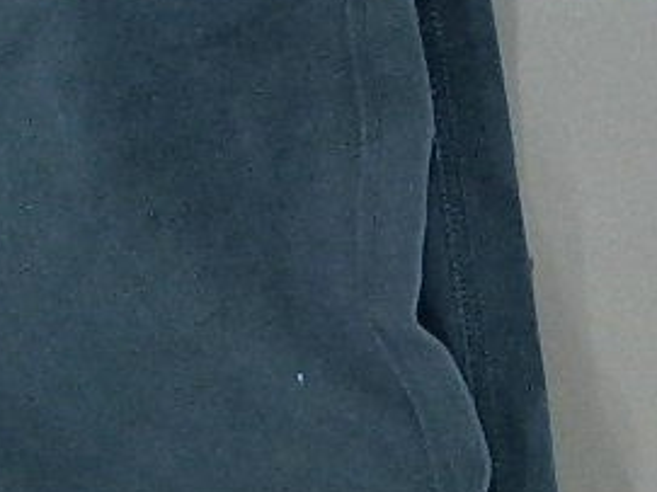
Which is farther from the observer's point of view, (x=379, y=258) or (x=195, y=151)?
(x=195, y=151)

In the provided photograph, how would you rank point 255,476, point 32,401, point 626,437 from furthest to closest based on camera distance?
point 32,401
point 255,476
point 626,437

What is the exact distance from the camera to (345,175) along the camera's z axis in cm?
31.1

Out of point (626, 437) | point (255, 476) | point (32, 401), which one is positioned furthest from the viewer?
point (32, 401)

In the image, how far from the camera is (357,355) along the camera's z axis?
309 millimetres

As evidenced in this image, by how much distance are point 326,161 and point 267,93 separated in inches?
1.03

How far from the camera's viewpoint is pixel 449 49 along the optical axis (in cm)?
30.5

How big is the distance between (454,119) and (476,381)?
0.235 ft

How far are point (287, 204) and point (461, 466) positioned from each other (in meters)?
0.087

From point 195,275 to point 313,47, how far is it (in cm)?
7.4

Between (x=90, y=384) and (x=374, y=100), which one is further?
(x=90, y=384)

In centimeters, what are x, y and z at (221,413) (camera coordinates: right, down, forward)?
(-3.1, 4.8, 32.6)

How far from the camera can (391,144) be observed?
1.002 feet

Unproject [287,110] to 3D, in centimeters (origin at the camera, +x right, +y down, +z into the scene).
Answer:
(-1.1, -3.8, 31.7)

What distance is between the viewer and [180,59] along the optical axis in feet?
1.072

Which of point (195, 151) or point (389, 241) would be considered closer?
point (389, 241)

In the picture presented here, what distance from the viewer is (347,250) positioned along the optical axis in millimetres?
310

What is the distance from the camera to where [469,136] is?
30.5 cm

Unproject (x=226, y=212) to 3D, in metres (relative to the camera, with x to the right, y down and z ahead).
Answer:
(-0.029, -0.010, 0.324)

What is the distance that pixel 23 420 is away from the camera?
347mm

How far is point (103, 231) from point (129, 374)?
43 mm

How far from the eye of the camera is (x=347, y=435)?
31.2 centimetres

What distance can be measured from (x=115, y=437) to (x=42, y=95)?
0.105m
